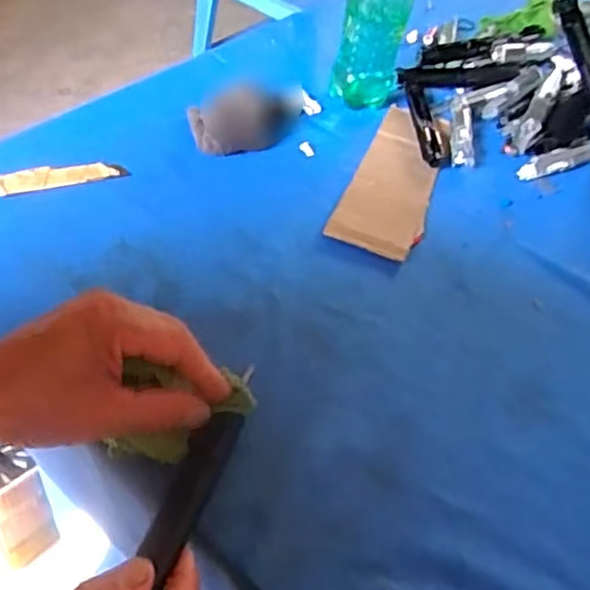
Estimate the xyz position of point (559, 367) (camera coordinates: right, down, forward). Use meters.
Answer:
(0.179, 0.049, 0.490)

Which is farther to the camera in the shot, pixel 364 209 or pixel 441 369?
pixel 364 209

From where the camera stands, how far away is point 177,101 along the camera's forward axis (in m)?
0.641

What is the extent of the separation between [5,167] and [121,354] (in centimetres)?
27.1

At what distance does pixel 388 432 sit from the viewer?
17.09 inches

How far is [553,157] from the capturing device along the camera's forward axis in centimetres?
65.1

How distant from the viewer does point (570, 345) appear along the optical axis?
0.506 metres

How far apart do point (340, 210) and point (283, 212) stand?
1.81 inches

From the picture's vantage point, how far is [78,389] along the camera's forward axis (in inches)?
13.62

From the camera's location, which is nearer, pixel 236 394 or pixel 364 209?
pixel 236 394

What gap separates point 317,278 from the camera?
51.9cm

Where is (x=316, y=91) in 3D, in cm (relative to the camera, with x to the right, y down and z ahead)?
(2.2, -20.8, 69.7)

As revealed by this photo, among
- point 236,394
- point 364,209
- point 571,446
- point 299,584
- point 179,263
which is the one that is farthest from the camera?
point 364,209

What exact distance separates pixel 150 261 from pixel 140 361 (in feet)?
0.482

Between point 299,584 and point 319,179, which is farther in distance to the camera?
point 319,179

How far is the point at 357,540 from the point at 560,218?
361 mm

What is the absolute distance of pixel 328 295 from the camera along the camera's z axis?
0.507m

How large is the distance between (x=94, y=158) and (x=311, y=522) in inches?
13.87

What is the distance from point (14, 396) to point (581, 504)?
1.056ft

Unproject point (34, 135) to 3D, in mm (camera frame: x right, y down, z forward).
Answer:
(-228, -140, 583)

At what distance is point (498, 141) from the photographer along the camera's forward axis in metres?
0.671

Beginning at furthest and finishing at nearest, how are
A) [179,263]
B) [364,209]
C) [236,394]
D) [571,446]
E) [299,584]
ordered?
[364,209], [179,263], [571,446], [236,394], [299,584]

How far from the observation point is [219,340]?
0.463 metres
